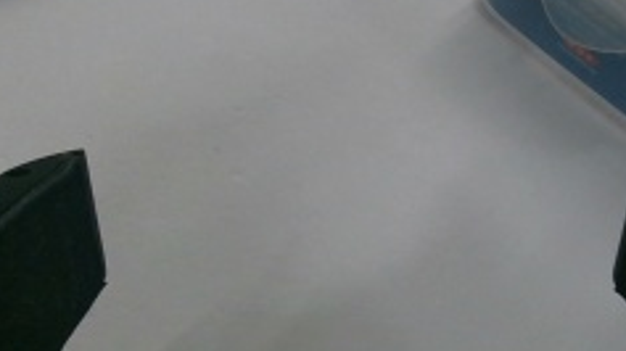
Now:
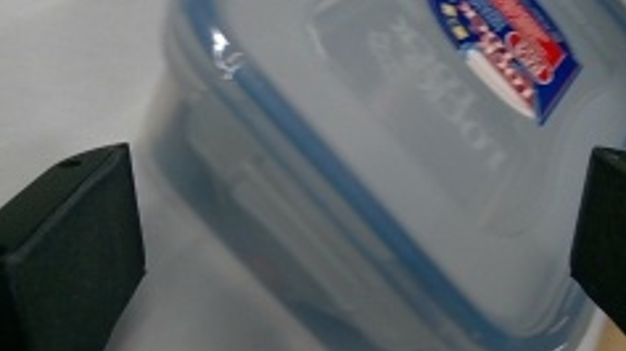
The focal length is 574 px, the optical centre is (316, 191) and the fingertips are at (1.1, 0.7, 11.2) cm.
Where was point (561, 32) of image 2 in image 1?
out of view
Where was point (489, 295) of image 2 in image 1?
out of view
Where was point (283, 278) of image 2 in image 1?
[571, 57]
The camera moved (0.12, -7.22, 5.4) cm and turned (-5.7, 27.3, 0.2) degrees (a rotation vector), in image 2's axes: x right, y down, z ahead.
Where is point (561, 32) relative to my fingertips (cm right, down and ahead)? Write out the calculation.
Match in image 1: out of view, so can't triangulate
Depth: about 12.4 cm
Right of the camera = (x - centre x) * depth / focal length = (561 - 316) * 12.4 / 574 = 5.3 cm
Down from the camera = (y - centre y) * depth / focal length = (32 - 191) * 12.4 / 574 = -3.4 cm
Offset = (right, down, depth) - fingertips = (5.3, -3.4, 12.4) - (1.1, 0.7, 11.2) = (4.2, -4.1, 1.2) cm
Between the fingers? no
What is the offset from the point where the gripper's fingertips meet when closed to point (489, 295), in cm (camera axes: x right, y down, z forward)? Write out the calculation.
Match in image 1: out of view, so can't triangulate
Depth: about 8.7 cm
Right of the camera = (x - centre x) * depth / focal length = (489 - 316) * 8.7 / 574 = 2.6 cm
Down from the camera = (y - centre y) * depth / focal length = (295 - 191) * 8.7 / 574 = 1.6 cm
Offset = (right, down, depth) - fingertips = (2.6, 1.6, 8.7) - (1.1, 0.7, 11.2) = (1.5, 0.9, -2.5) cm
Between the fingers? maybe
